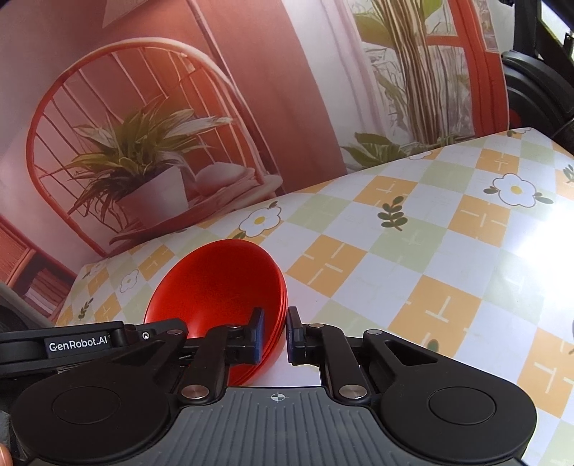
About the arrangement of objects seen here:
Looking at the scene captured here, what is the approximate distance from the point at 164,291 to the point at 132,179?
1.042 feet

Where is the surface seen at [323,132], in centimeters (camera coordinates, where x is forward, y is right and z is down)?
(40.5, 7.8, -19.2)

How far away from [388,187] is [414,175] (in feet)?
0.12

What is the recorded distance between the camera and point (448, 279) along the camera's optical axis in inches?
7.18

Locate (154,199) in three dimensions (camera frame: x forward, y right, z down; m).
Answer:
(0.448, -0.219, -0.092)

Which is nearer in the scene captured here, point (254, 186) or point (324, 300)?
point (324, 300)

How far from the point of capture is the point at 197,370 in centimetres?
6.5

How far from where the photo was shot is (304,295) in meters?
0.23

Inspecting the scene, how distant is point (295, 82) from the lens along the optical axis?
13.45 inches

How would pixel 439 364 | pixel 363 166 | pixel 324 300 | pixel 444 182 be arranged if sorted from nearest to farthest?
1. pixel 439 364
2. pixel 324 300
3. pixel 444 182
4. pixel 363 166

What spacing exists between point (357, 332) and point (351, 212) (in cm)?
13.6

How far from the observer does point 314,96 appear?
360mm

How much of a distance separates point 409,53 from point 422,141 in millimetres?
166

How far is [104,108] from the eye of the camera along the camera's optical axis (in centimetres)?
30.3

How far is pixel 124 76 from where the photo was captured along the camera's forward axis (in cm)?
27.8

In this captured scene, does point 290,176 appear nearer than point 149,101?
No

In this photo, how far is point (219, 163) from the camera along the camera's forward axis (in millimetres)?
429
